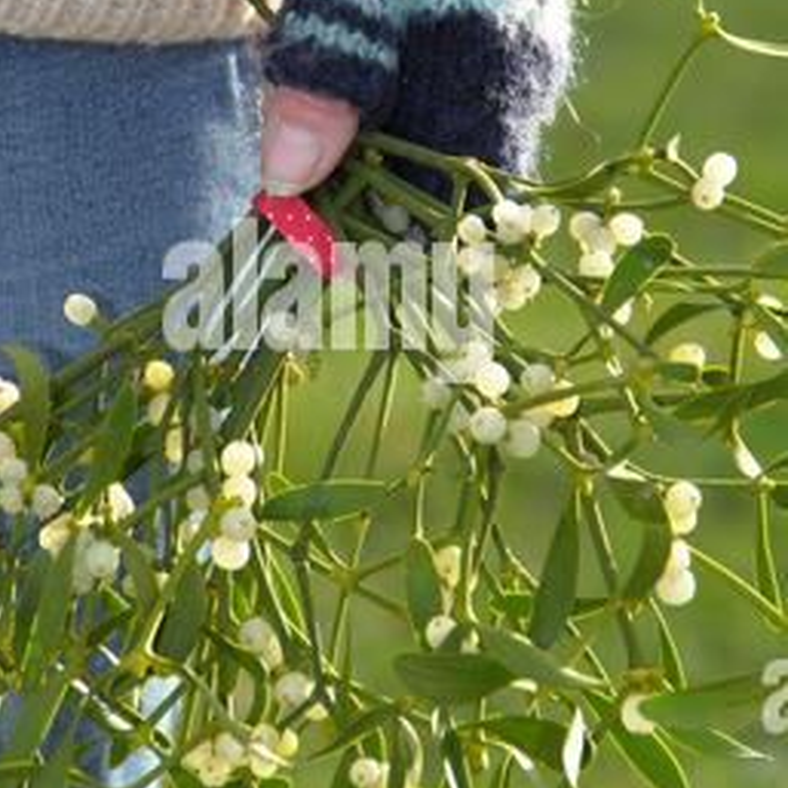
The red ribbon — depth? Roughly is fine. 1.5 meters
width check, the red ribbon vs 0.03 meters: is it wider no
